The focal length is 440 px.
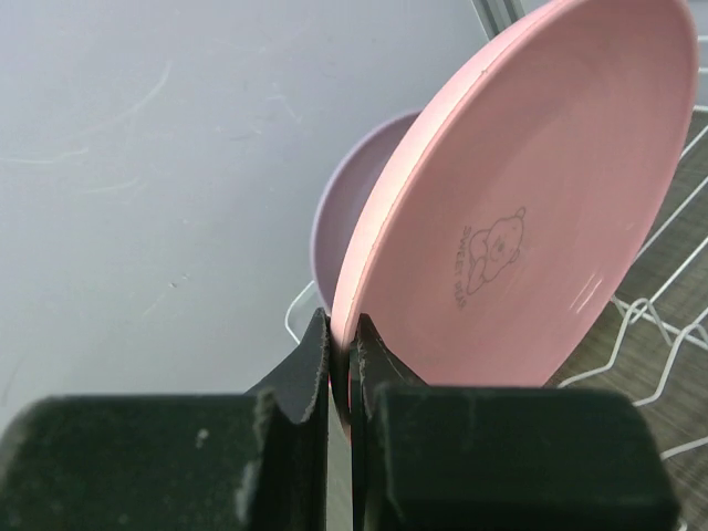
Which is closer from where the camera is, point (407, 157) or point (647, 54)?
point (407, 157)

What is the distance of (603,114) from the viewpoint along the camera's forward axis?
0.171 metres

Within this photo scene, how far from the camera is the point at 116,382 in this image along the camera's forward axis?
0.433 meters

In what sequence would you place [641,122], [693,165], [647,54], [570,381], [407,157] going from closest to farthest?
[407,157] → [647,54] → [641,122] → [570,381] → [693,165]

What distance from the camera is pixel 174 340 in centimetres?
44.4

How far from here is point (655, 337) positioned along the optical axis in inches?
11.96

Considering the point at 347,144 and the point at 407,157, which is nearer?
the point at 407,157

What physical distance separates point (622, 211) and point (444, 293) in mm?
109

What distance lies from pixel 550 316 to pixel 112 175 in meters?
0.344

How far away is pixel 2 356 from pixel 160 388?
0.142 meters

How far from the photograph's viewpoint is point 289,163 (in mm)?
424

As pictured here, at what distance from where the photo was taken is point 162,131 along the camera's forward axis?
1.179ft

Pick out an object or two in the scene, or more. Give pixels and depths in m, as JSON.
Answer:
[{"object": "lavender plate", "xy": [351, 204], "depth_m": 0.311}, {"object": "pink plate", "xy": [531, 210], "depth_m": 0.184}]

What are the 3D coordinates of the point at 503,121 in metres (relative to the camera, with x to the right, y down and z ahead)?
(0.049, -0.049, 0.144)

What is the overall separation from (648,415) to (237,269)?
0.366 meters

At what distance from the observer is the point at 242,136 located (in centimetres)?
39.3

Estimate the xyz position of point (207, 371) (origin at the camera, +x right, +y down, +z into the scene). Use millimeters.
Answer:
(-163, 114, 478)

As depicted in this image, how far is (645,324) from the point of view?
31.2 cm
